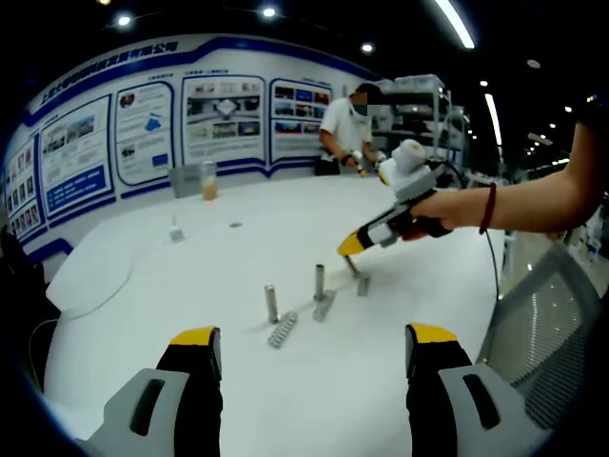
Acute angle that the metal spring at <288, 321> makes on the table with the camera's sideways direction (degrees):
72°
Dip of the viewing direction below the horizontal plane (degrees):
23°
